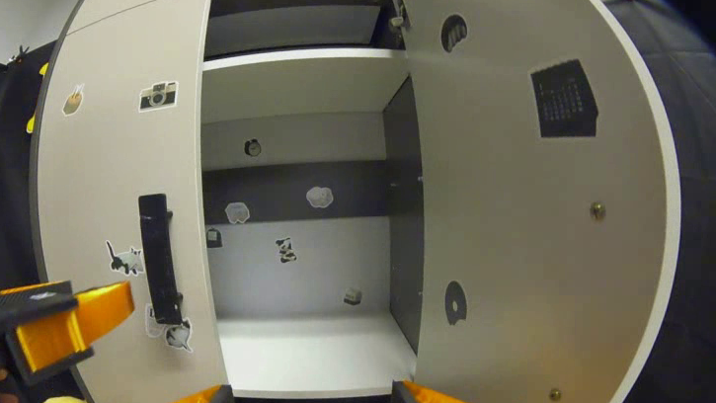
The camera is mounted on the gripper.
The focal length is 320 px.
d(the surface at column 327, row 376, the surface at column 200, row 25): 504 millimetres
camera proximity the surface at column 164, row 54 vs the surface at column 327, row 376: The surface at column 164, row 54
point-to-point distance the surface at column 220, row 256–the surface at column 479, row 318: 483 millimetres
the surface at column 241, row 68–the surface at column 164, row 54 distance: 97 millimetres
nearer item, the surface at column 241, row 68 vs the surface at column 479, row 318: The surface at column 479, row 318
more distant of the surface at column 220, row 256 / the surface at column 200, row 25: The surface at column 220, row 256
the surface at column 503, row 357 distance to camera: 153 millimetres
